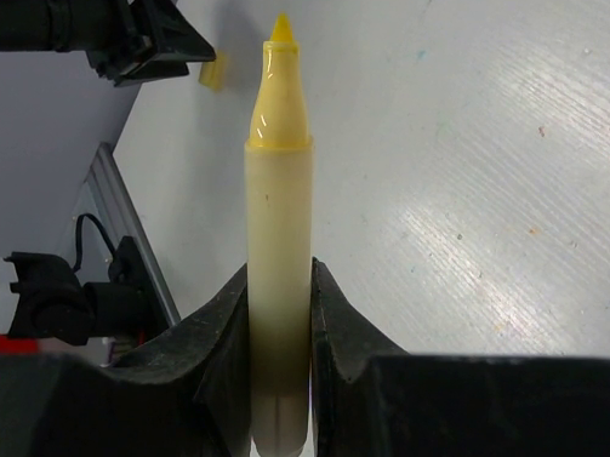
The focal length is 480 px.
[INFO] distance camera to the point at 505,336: 268 mm
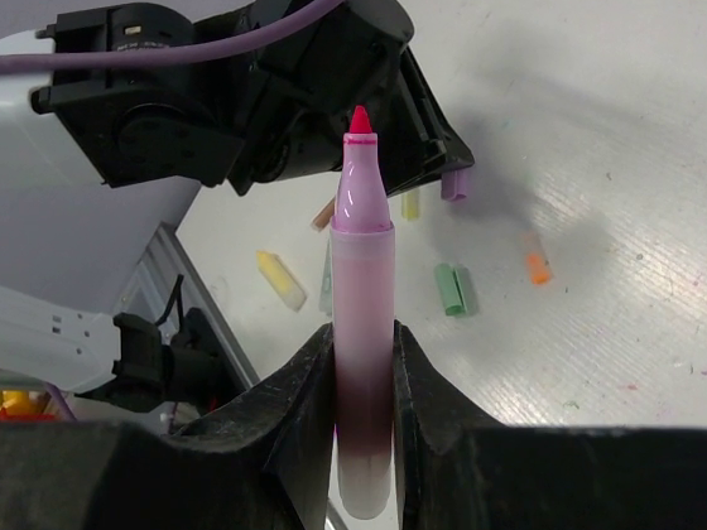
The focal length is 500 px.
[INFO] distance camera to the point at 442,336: 408 mm
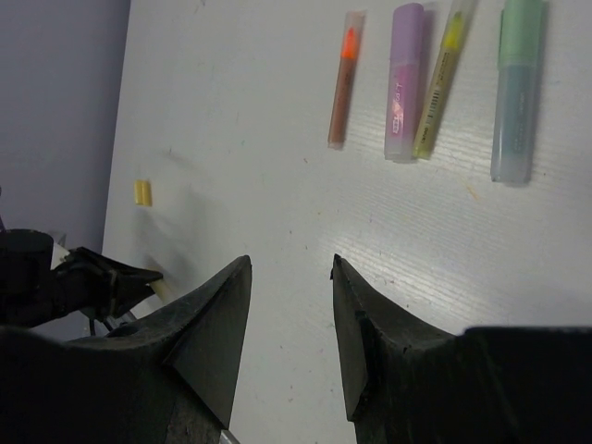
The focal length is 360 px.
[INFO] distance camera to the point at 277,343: 399 mm
